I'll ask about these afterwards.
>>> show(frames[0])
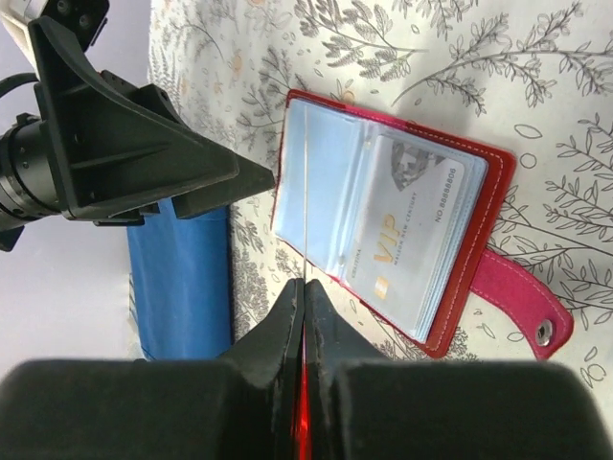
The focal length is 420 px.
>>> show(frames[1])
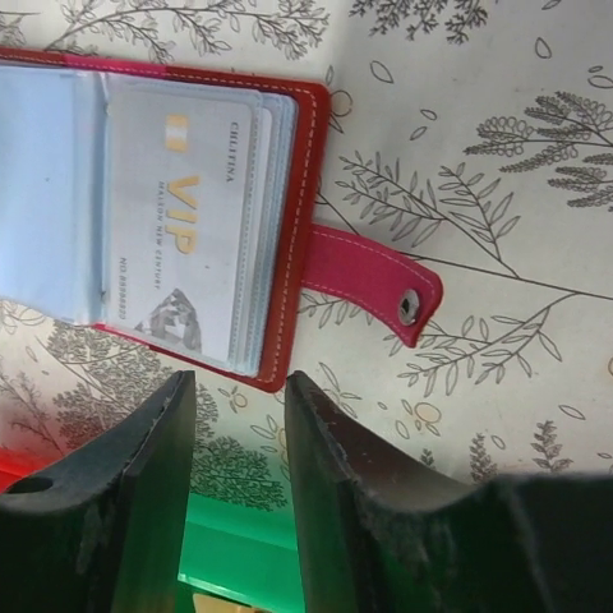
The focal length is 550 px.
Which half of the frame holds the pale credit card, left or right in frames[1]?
left

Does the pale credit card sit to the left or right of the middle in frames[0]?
right

